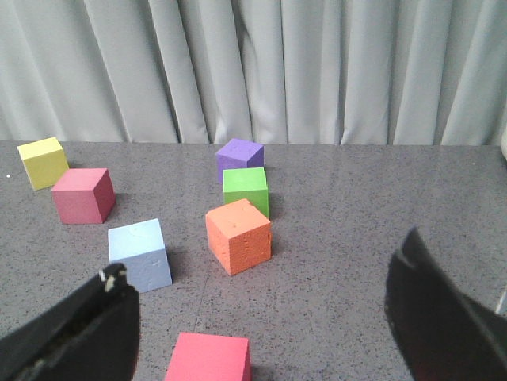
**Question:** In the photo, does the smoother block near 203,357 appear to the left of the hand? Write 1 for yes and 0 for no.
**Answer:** 1

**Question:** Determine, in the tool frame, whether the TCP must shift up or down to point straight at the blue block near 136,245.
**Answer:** To aim directly at the blue block near 136,245, the end effector must shift, in its own frame, down.

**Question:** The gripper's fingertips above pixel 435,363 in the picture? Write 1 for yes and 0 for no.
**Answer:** 1.

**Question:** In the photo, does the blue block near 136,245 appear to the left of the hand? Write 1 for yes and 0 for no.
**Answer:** 1

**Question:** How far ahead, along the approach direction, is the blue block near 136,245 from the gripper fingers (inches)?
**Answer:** It's 12 in.

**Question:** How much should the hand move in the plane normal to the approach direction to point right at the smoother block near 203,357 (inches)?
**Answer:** You'd move 2 in to the left and 7 in down.

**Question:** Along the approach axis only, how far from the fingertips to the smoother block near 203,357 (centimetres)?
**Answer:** 15 cm from the fingertips.

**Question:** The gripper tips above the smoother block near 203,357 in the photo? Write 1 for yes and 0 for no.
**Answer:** 1.

